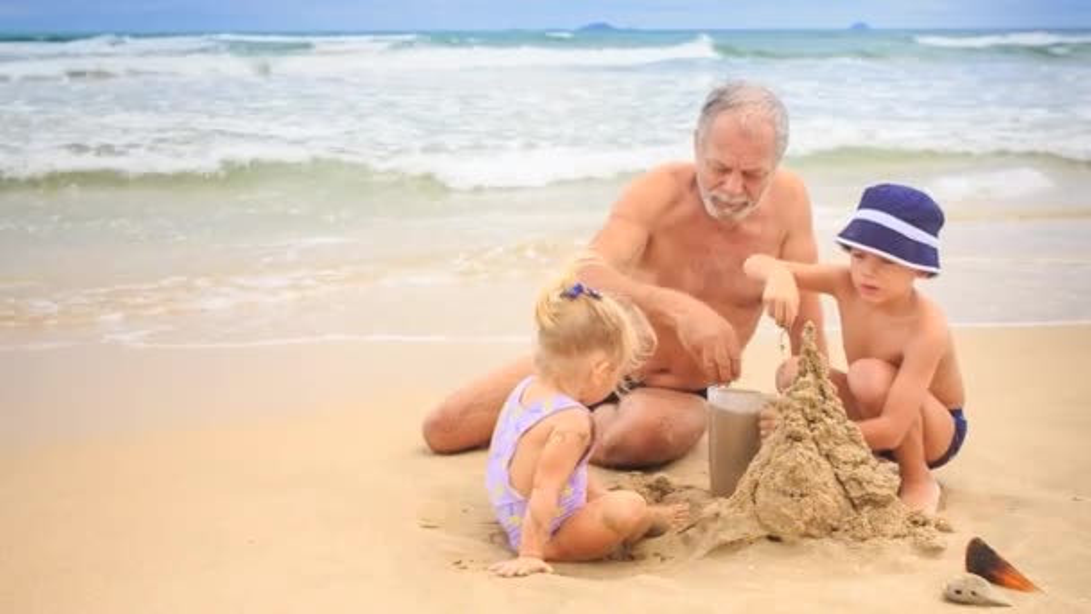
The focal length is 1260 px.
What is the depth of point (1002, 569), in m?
2.910
